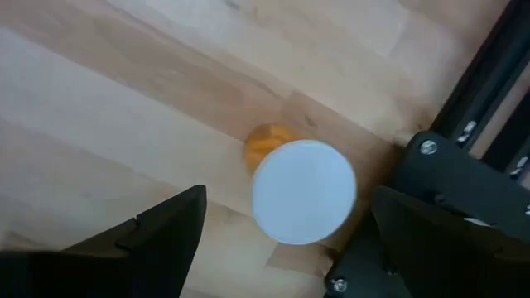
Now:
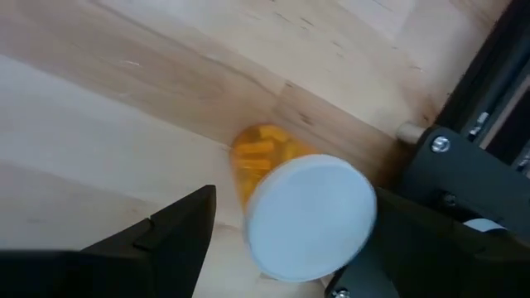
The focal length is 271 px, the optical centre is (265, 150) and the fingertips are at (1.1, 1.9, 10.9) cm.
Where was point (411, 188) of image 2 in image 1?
[404, 186]
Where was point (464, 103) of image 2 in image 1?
[453, 113]
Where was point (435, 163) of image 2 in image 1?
[424, 164]
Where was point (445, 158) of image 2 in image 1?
[434, 160]
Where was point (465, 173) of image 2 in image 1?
[454, 175]
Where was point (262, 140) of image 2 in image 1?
[271, 137]
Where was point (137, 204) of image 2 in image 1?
[164, 186]
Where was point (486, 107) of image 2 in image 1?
[473, 116]
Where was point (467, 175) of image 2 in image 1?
[456, 178]
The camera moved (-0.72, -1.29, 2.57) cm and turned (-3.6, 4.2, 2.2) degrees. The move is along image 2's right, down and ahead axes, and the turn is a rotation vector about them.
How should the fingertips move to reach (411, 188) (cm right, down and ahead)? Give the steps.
Same point in image 1: (404, 186)
Lens distortion: small
With the camera's turn undone = (404, 186) rotated by (3.6, -4.2, -2.2) degrees = (380, 163)
Parallax in x = 380 - 411 = -31 px
Pixels from centre = 380 - 265 = 115 px
Depth = (focal length * move right - pixels from centre * move ahead) / parallax = (271 * (-0.72) - 115 * 2.57) / (-31) = (-195.12 - 295.55) / (-31) = -490.67 / (-31) = 15.8 cm
Right of the camera = (x - centre x) * depth / focal length = (411 - 265) * 15.8 / 271 = 8.5 cm
Down from the camera = (y - centre y) * depth / focal length = (188 - 150) * 15.8 / 271 = 2.2 cm
Offset = (right, down, depth) - fingertips = (8.5, 2.2, 15.8) - (1.1, 1.9, 10.9) = (7.4, 0.3, 4.9) cm
Between the fingers? no
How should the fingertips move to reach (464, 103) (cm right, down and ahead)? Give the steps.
Same point in image 1: (453, 113)
Lens distortion: small
With the camera's turn undone = (453, 113) rotated by (3.6, -4.2, -2.2) degrees = (425, 91)
Parallax in x = 425 - 464 = -39 px
Pixels from centre = 425 - 265 = 160 px
Depth = (focal length * move right - pixels from centre * move ahead) / parallax = (271 * (-0.72) - 160 * 2.57) / (-39) = (-195.12 - 411.2) / (-39) = -606.32 / (-39) = 15.5 cm
Right of the camera = (x - centre x) * depth / focal length = (464 - 265) * 15.5 / 271 = 11.4 cm
Down from the camera = (y - centre y) * depth / focal length = (103 - 150) * 15.5 / 271 = -2.7 cm
Offset = (right, down, depth) - fingertips = (11.4, -2.7, 15.5) - (1.1, 1.9, 10.9) = (10.3, -4.6, 4.6) cm
Between the fingers? no
